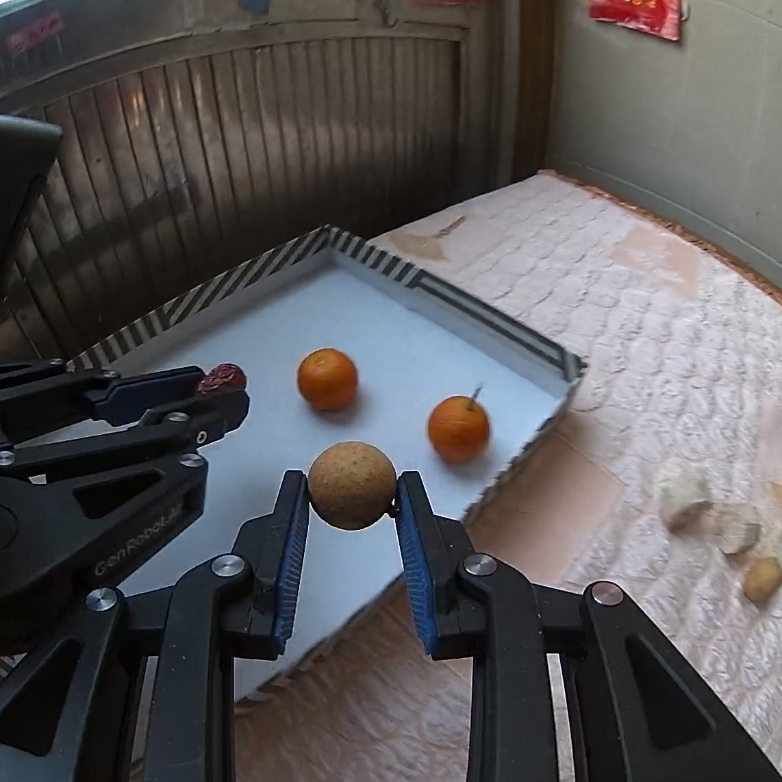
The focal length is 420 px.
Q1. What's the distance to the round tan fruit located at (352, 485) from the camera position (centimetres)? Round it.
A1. 11 cm

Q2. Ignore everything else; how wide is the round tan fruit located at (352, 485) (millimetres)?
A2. 24 mm

